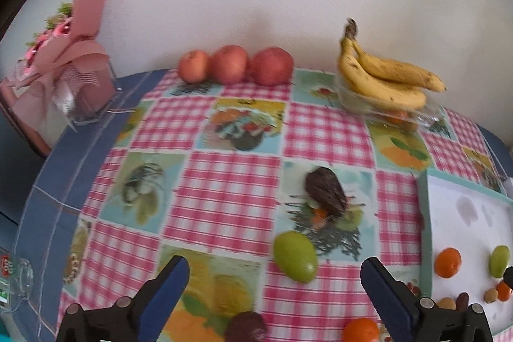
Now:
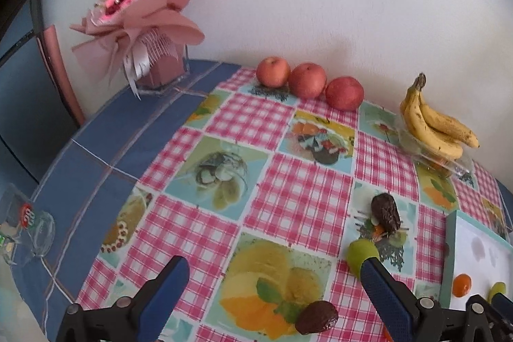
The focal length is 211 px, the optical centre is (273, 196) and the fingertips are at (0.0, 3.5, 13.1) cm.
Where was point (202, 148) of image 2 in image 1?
[127, 165]
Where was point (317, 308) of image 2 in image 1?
[241, 320]
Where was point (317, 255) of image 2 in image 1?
[242, 258]
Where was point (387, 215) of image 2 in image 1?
[324, 194]
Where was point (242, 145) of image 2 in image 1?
[161, 152]
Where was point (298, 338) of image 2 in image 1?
out of view
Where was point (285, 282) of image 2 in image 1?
[210, 293]
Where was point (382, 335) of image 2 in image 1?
out of view
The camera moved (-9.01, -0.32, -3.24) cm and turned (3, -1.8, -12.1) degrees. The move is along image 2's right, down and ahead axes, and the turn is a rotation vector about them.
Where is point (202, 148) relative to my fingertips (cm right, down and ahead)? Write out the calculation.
Same point in image 1: (127, 165)
Lens distortion: too large to triangulate
Depth: about 30.0 cm
Right of the camera: about -10.7 cm
Down from the camera: about -7.2 cm
Offset = (right, down, depth) - fingertips = (-10.7, -7.2, 30.0) - (0.0, 3.5, 13.1) = (-10.7, -10.7, 16.9) cm
Is that point where the fingertips would close? no
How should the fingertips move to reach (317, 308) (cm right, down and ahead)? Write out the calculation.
Same point in image 1: (241, 320)
Lens distortion: too large to triangulate
Depth: about 18.2 cm
Right of the camera: about 4.3 cm
Down from the camera: about 10.9 cm
Offset = (right, down, depth) - fingertips = (4.3, 10.9, 18.2) - (0.0, 3.5, 13.1) = (4.3, 7.4, 5.1) cm
Is that point where the fingertips would close? no
